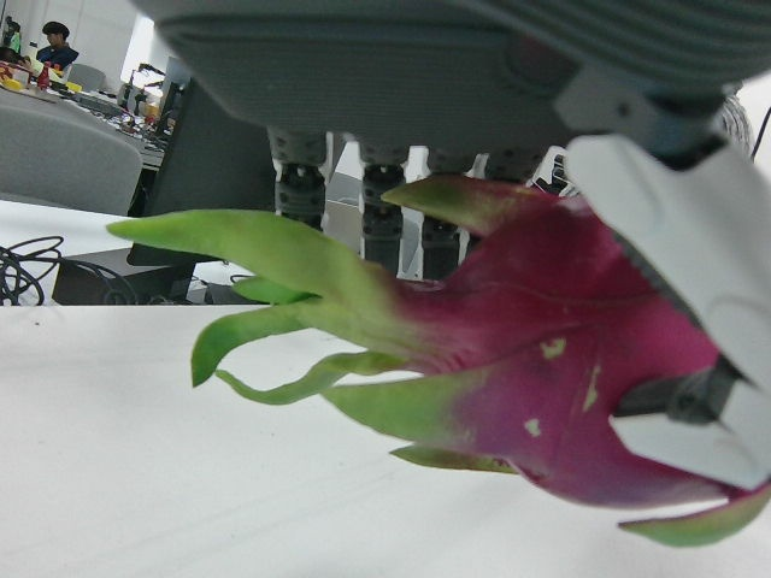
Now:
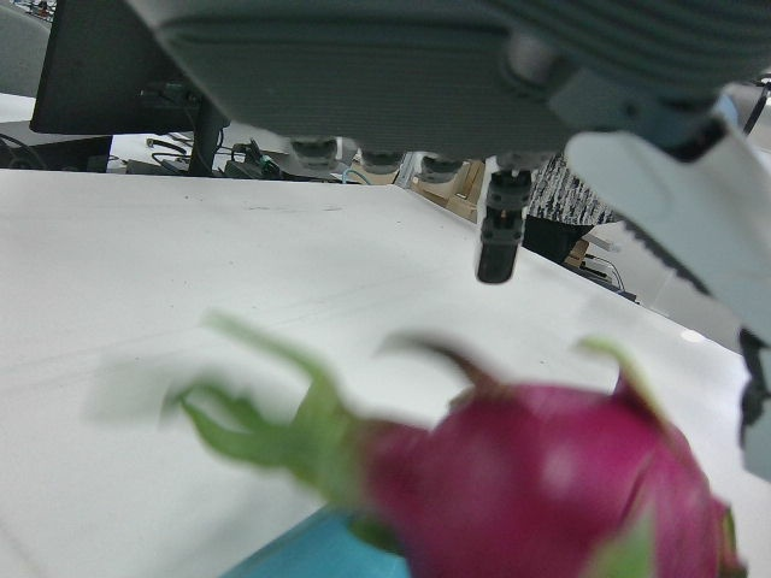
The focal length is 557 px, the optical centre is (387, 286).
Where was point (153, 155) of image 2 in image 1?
[232, 277]
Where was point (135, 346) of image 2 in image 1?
[230, 519]
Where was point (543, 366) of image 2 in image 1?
hidden
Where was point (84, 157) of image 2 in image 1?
[170, 282]
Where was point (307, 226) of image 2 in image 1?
hidden
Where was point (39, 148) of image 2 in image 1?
[131, 278]
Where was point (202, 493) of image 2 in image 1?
out of view
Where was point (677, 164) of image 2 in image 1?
on the gripper
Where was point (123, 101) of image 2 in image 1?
hidden
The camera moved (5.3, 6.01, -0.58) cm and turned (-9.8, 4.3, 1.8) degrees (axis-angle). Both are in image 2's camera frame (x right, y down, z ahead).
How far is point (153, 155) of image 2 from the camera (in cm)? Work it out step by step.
Same point in image 1: (232, 277)
Lens distortion: small
With the camera's turn undone = (232, 277) rotated by (9.8, -4.3, -1.8) degrees = (181, 185)
Disparity in y = 185 - 155 = 30 px
Pixels from centre = 185 - 286 = -101 px
Depth = (focal length · move down - pixels from centre · move ahead) / disparity = (557 · 6.01 - (-101) · (-0.58)) / 30 = (3347.57 - 58.58) / 30 = 3288.99 / 30 = 109.6 cm
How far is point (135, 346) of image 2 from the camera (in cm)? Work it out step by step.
Same point in image 1: (230, 519)
Lens distortion: small
With the camera's turn undone = (230, 519) rotated by (9.8, -4.3, -1.8) degrees = (200, 423)
Disparity in y = 423 - 346 = 77 px
Pixels from centre = 423 - 286 = 137 px
Depth = (focal length · move down - pixels from centre · move ahead) / disparity = (557 · 6.01 - 137 · (-0.58)) / 77 = (3347.57 - (-79.46)) / 77 = 3427.03 / 77 = 44.5 cm
